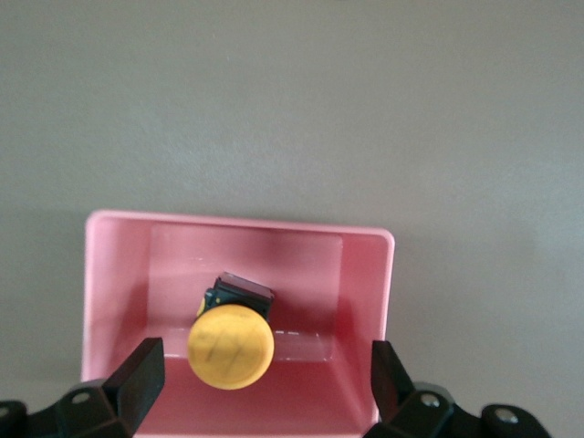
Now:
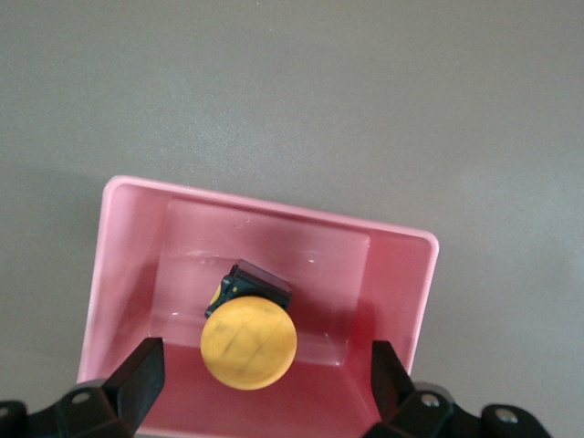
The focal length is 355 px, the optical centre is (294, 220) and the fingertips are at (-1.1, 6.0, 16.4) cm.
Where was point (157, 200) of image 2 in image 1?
[139, 227]
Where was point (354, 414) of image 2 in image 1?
[342, 406]
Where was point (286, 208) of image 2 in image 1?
[259, 222]
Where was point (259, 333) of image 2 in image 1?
[237, 337]
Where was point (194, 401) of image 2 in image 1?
[190, 406]
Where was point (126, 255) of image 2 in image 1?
[115, 280]
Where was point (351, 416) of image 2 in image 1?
[340, 408]
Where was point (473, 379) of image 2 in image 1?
[456, 359]
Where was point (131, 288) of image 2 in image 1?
[123, 309]
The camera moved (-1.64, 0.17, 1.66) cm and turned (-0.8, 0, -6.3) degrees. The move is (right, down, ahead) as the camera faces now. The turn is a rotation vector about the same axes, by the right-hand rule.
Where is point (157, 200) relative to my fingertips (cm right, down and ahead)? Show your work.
Same point in image 1: (139, 227)
Lens distortion: small
Without the rotation = (139, 227) rotated by (0.8, 0, 6.3) degrees = (139, 205)
Shift in x = 139 - 157 = -18 px
Pixels from centre = 139 - 294 = -155 px
Depth = (focal length · move right - pixels from centre · move ahead) / shift = (355 · (-1.64) - (-155) · 1.66) / (-18) = (-582.2 - (-257.3)) / (-18) = -324.9 / (-18) = 18.0 cm
Right of the camera = (x - centre x) · depth / focal length = (157 - 294) · 18.0 / 355 = -6.9 cm
Down from the camera = (y - centre y) · depth / focal length = (200 - 220) · 18.0 / 355 = -1.0 cm
From the fingertips = (right, down, depth) - fingertips = (-6.9, -1.0, 18.0) - (-1.1, 6.0, 16.4) = (-5.8, -7.0, 1.6) cm
Is that point where the fingertips would close? no
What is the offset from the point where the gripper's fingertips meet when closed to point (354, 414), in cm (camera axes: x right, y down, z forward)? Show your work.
Same point in image 1: (342, 406)
Lens distortion: small
Without the rotation = (342, 406) rotated by (0.8, 0, 6.3) degrees = (321, 404)
Shift in x = 321 - 354 = -33 px
Pixels from centre = 321 - 294 = 27 px
Depth = (focal length · move right - pixels from centre · move ahead) / shift = (355 · (-1.64) - 27 · 1.66) / (-33) = (-582.2 - 44.82) / (-33) = -627.02 / (-33) = 19.0 cm
Right of the camera = (x - centre x) · depth / focal length = (354 - 294) · 19.0 / 355 = 3.2 cm
Down from the camera = (y - centre y) · depth / focal length = (414 - 220) · 19.0 / 355 = 10.4 cm
From the fingertips = (right, down, depth) - fingertips = (3.2, 10.4, 19.0) - (-1.1, 6.0, 16.4) = (4.3, 4.4, 2.6) cm
Is that point where the fingertips would close? no
